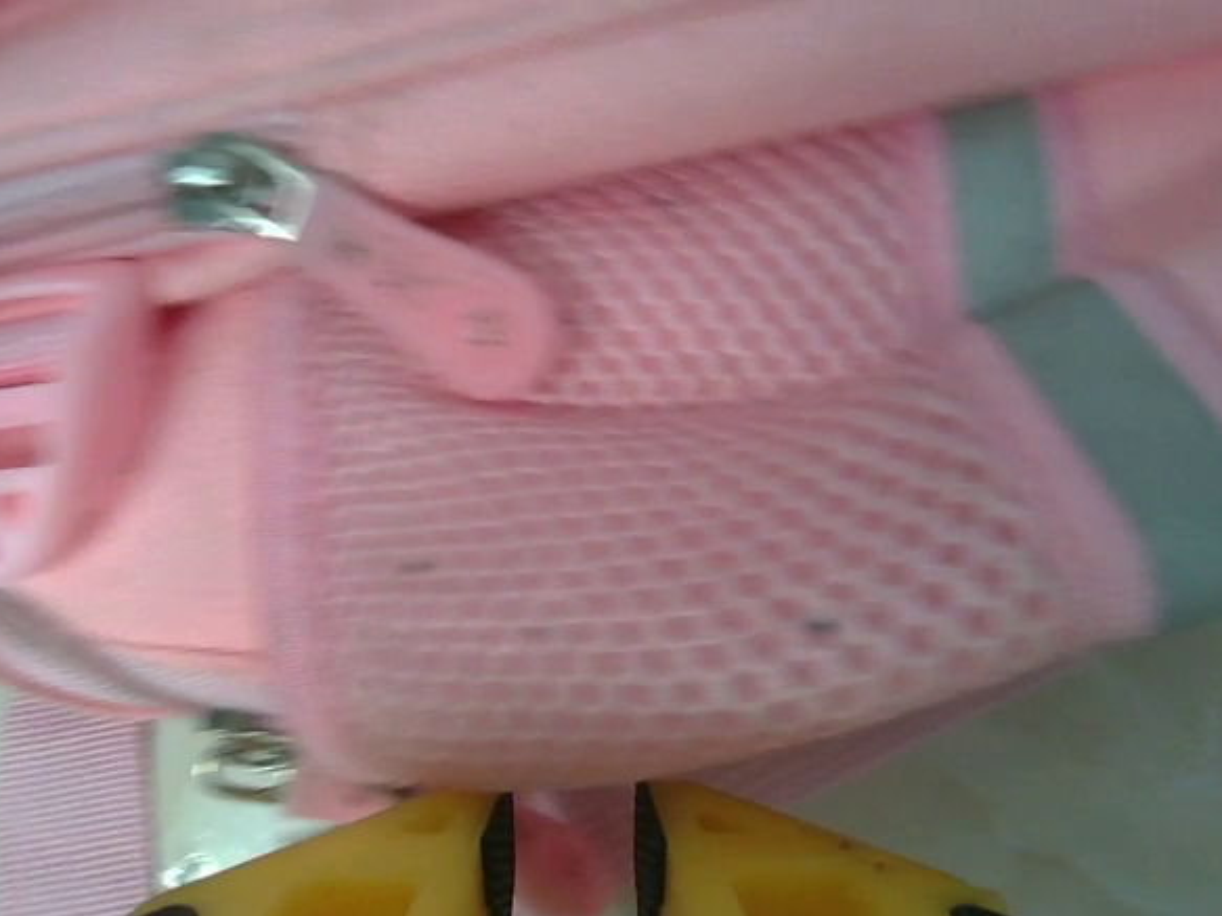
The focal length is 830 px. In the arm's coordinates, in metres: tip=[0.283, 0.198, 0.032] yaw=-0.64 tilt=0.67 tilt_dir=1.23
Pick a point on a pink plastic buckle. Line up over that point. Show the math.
Pink plastic buckle: pixel (28, 365)
Going straight down, the gripper lands at: (601, 800)
Error right in the picture ≈ -0.054 m
Error up in the picture ≈ 0.049 m
Picture right, in the arm's axes = (cos(yaw), sin(yaw)) = (cos(-0.64), sin(-0.64)) = (0.802, -0.597)
Picture up, in the arm's axes = (-sin(yaw), cos(yaw)) = (0.597, 0.802)
Move = error right × picture right + error up × picture up = -0.054 × (0.802, -0.597) + 0.049 × (0.597, 0.802) = (-0.014, 0.072) m
New position = tip + move = (0.283, 0.198) + (-0.014, 0.072) = (0.269, 0.270) m
Length of the move = √((-0.014)² + 0.072²) = 0.073 m
Lined up before the move (within 0.02 m)? 0.073 ≥ 0.02, so no
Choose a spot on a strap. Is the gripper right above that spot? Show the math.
Strap: pixel (74, 868)
Going straight down, the gripper lands at: (601, 800)
Error right in the picture ≈ -0.086 m
Error up in the picture ≈ -0.014 m
Picture right, in the arm's axes = (cos(yaw), sin(yaw)) = (cos(-0.64), sin(-0.64)) = (0.802, -0.597)
Picture up, in the arm's axes = (-sin(yaw), cos(yaw)) = (0.597, 0.802)
Move = error right × picture right + error up × picture up = -0.086 × (0.802, -0.597) + (-0.014) × (0.597, 0.802) = (-0.077, 0.040) m
New position = tip + move = (0.283, 0.198) + (-0.077, 0.040) = (0.206, 0.238) m
Length of the move = √((-0.077)² + 0.040²) = 0.087 m
Lined up (within 0.02 m)? 0.087 ≥ 0.02, so no
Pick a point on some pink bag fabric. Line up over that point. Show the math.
Pink bag fabric: pixel (782, 397)
Going straight down, the gripper lands at: (601, 800)
Error right in the picture ≈ 0.025 m
Error up in the picture ≈ 0.042 m
Picture right, in the arm's axes = (cos(yaw), sin(yaw)) = (cos(-0.64), sin(-0.64)) = (0.802, -0.597)
Picture up, in the arm's axes = (-sin(yaw), cos(yaw)) = (0.597, 0.802)
Move = error right × picture right + error up × picture up = 0.025 × (0.802, -0.597) + 0.042 × (0.597, 0.802) = (0.045, 0.019) m
New position = tip + move = (0.283, 0.198) + (0.045, 0.019) = (0.328, 0.217) m
Length of the move = √(0.045² + 0.019²) = 0.049 m
Lined up before the move (within 0.02 m)? 0.049 ≥ 0.02, so no
